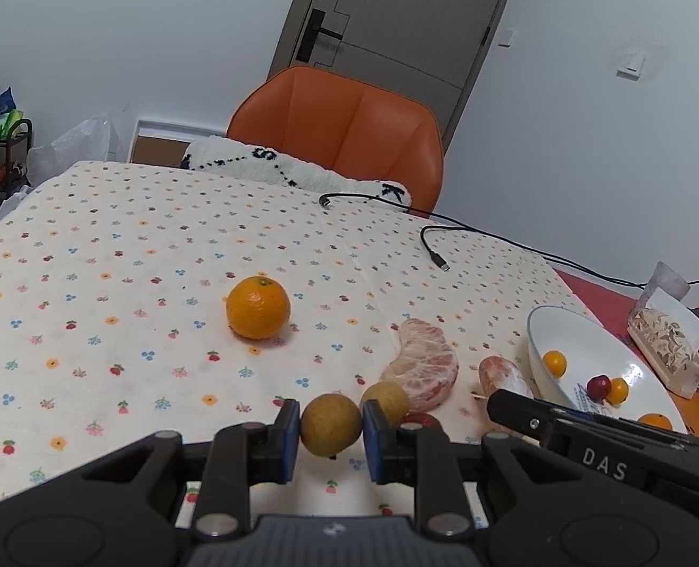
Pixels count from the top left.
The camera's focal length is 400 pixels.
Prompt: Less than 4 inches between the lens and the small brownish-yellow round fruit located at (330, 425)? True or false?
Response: False.

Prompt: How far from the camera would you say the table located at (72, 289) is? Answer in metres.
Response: Roughly 0.210 metres.

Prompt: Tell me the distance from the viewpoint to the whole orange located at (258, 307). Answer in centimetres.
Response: Roughly 22.3 centimetres.

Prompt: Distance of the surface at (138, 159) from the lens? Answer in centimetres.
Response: Roughly 137.6 centimetres.

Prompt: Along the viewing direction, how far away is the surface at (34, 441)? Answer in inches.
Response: Roughly 4.8 inches.

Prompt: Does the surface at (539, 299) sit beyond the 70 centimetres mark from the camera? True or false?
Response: False.

